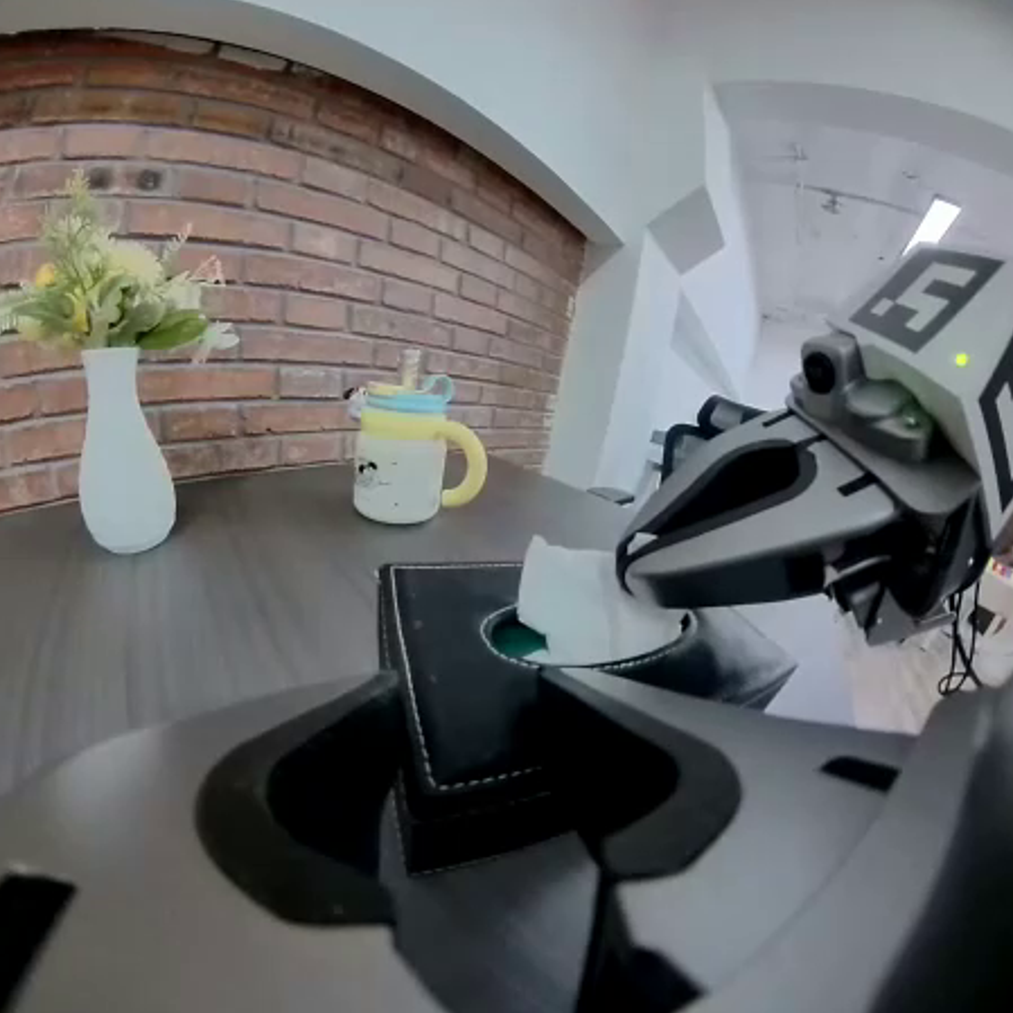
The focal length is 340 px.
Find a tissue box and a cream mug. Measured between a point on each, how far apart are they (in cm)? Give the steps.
Tissue box: at (472, 795), depth: about 8.0 cm
Cream mug: at (407, 434), depth: about 39.1 cm
Gap across the image: about 18.7 cm
Depth gap = 39.1 - 8.0 = 31.1 cm
Distance = sqrt(gap across the image^2 + depth gap^2) = sqrt(18.7^2 + 31.1^2) = 36.3 cm
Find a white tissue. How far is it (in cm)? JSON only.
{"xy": [576, 605], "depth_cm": 14.9}
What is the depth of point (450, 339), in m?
0.701
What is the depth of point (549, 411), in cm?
106.5
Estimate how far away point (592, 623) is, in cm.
14.3
